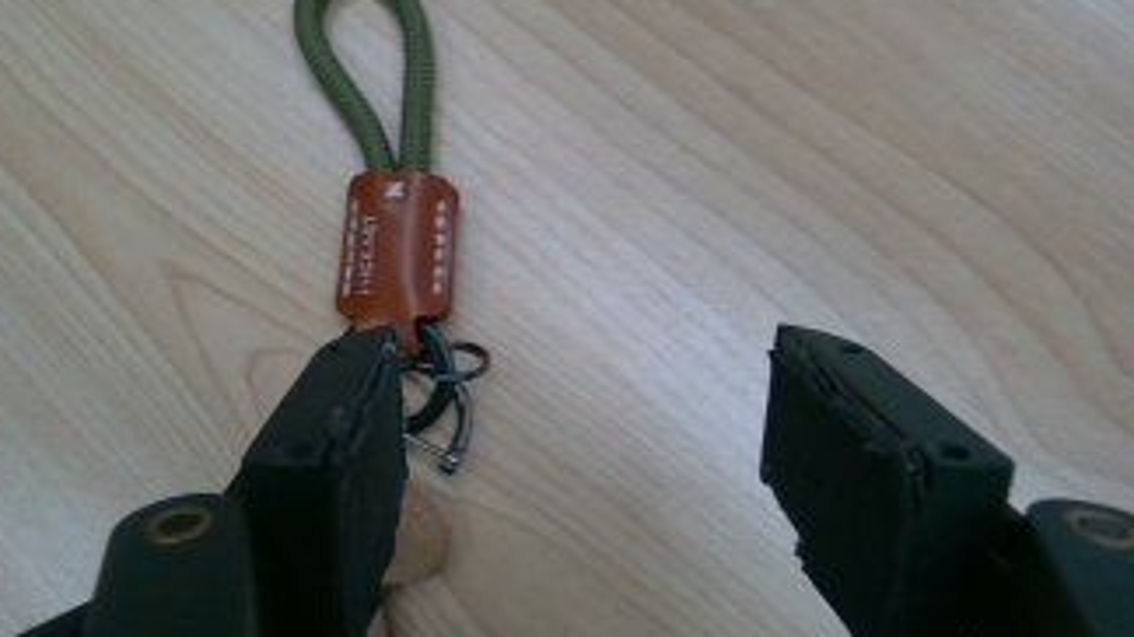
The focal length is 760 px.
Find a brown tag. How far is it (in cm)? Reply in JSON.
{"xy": [393, 281], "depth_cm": 16.2}
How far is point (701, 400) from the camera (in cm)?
16.5
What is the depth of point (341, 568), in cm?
7.1
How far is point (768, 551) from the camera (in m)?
0.157
